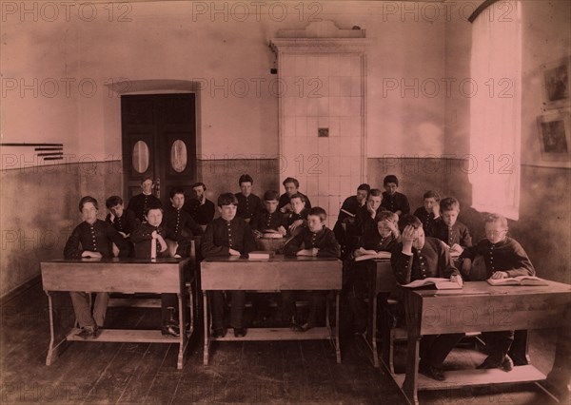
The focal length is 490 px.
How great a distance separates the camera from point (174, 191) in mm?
5609

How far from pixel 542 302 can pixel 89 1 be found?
6689 millimetres

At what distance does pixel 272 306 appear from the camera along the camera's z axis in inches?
188

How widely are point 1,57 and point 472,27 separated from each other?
5315mm

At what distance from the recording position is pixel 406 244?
329 cm

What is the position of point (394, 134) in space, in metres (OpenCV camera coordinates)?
(1.59, -0.99, 7.16)

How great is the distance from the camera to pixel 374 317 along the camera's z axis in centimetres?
372

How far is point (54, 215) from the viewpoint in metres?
6.14

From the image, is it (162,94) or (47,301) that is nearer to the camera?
(47,301)

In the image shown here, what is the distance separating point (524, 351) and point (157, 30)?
20.0 feet

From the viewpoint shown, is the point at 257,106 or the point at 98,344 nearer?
the point at 98,344

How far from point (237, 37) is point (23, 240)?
3.90 metres

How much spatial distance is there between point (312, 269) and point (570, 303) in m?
1.68

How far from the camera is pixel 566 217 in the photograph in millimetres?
3953

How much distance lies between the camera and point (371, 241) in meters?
4.61

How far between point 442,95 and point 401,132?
0.79 metres

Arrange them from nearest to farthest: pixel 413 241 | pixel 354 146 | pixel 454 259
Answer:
pixel 413 241 < pixel 454 259 < pixel 354 146

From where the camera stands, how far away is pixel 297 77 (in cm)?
681

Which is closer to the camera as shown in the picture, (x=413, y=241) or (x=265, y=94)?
(x=413, y=241)

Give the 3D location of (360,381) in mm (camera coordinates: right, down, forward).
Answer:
(508, 1219, 3342)

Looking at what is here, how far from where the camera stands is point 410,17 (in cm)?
700

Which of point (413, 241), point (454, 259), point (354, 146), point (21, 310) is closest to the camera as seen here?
point (413, 241)

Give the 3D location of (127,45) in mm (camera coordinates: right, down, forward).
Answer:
(-2271, -2257, 7047)
